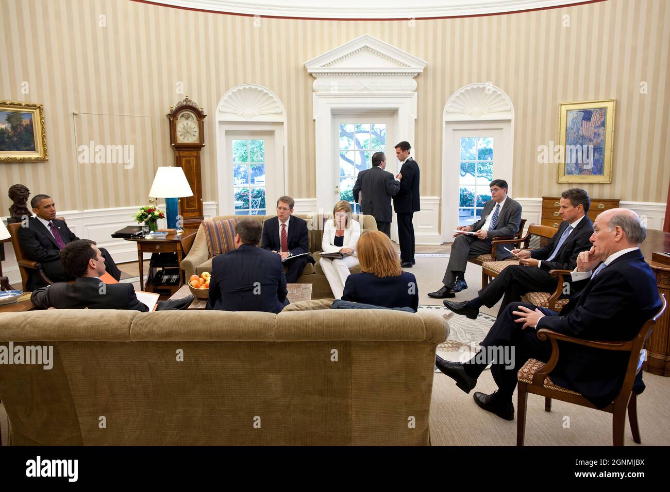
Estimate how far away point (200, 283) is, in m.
3.895
